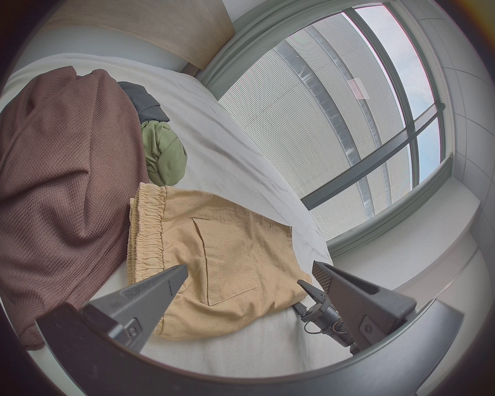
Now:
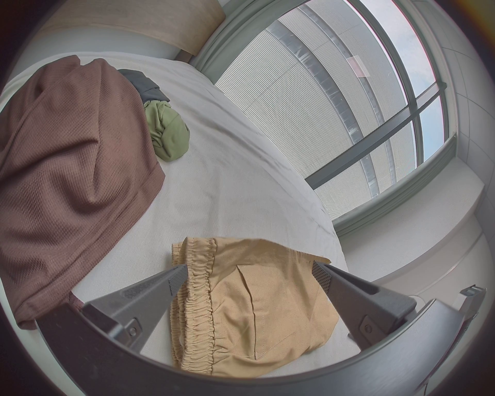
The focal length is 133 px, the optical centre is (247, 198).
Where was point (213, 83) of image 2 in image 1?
[216, 99]
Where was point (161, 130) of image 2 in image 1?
[157, 155]
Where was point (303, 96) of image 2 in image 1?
[303, 117]
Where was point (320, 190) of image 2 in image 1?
[316, 212]
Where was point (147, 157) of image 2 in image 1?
hidden
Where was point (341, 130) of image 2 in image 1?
[338, 151]
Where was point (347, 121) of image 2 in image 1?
[344, 141]
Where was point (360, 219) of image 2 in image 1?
[355, 239]
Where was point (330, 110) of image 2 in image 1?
[329, 132]
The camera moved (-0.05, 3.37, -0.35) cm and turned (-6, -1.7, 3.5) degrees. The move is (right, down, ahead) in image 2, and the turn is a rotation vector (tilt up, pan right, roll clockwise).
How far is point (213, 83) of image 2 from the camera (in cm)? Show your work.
Same point in image 1: (216, 99)
Lens distortion: too large to triangulate
Depth: about 81.2 cm
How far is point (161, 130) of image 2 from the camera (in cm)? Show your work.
Same point in image 1: (157, 155)
Lens distortion: too large to triangulate
Depth: about 18.5 cm
